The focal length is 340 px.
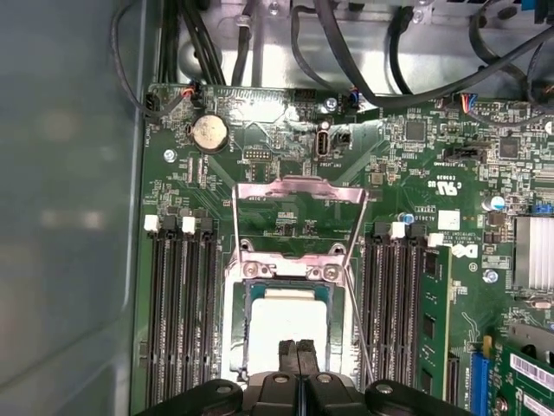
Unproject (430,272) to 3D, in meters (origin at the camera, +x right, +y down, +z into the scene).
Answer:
(0.086, 0.033, 0.190)

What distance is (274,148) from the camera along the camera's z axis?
20.6 centimetres

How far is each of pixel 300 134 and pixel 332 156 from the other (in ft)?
0.076

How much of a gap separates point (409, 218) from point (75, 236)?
17.2 centimetres

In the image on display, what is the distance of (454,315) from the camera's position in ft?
0.675

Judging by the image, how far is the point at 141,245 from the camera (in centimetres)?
20.2

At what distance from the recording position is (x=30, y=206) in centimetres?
11.3

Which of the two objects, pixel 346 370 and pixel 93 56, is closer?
pixel 93 56

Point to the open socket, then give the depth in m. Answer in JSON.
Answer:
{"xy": [286, 274], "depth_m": 0.199}

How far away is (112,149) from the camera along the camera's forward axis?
6.71 inches

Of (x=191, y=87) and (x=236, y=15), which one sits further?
(x=236, y=15)

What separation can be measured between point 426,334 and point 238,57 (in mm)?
203

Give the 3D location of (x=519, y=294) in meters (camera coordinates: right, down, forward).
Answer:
(0.148, 0.049, 0.206)

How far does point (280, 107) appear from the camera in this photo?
207 millimetres

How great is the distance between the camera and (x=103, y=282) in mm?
169

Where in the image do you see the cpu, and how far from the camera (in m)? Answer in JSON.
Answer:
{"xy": [286, 322], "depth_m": 0.195}

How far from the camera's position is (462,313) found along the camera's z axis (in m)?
0.206

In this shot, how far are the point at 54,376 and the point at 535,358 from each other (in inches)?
8.51

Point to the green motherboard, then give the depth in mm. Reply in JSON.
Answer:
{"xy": [286, 156], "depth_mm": 206}

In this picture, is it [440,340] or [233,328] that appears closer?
[440,340]
